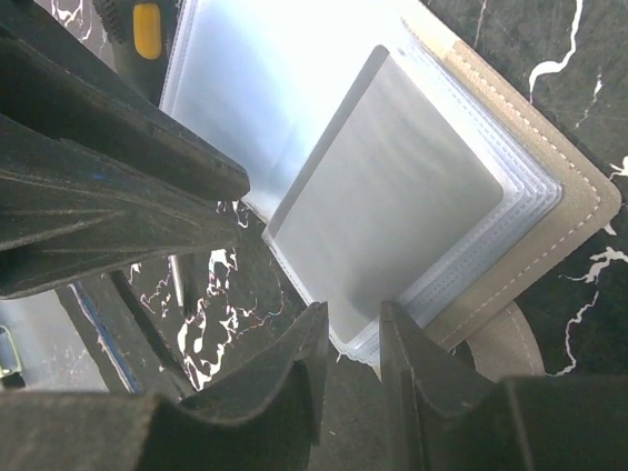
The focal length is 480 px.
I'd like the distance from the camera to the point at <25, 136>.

It's 4.9 inches away.

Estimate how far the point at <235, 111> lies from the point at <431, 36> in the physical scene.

Roughly 3.5 inches in a straight line.

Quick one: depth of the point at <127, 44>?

Roughly 8.6 inches from the viewpoint.

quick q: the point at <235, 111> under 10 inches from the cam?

Yes

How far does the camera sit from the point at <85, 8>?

11.6 inches.

